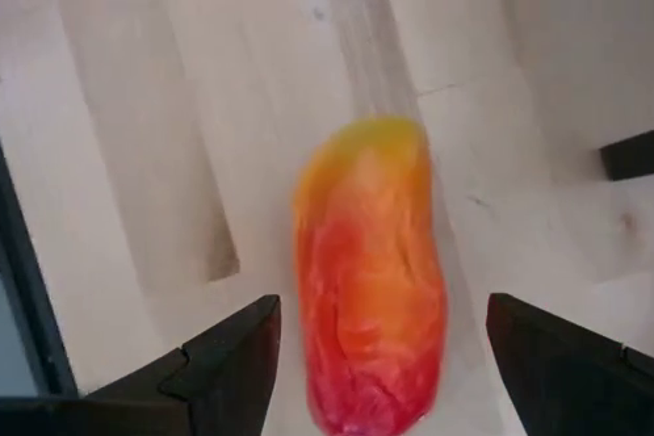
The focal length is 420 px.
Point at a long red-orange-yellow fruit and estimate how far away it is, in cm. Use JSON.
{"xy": [368, 264], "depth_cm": 13.4}
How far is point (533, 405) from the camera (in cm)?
8.5
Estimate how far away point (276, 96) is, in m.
0.181
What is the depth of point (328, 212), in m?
0.138
